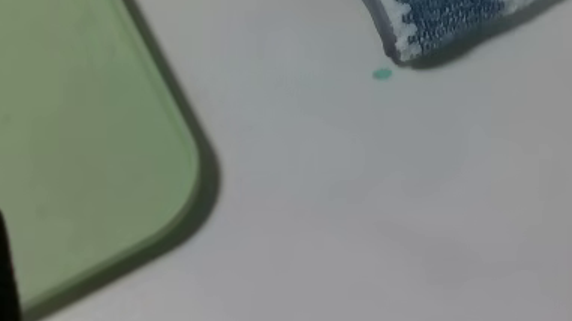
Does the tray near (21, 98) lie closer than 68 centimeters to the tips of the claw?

Yep.

